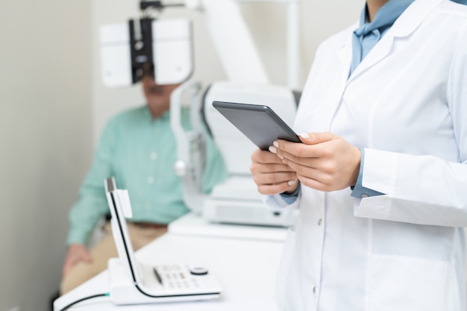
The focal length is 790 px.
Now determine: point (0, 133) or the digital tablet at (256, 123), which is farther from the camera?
Point (0, 133) sits farther back.

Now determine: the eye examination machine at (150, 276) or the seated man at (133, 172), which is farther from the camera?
The seated man sits farther back.

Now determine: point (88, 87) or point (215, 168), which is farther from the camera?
Point (88, 87) sits farther back.

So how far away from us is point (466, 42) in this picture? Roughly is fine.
Around 1.3 metres.

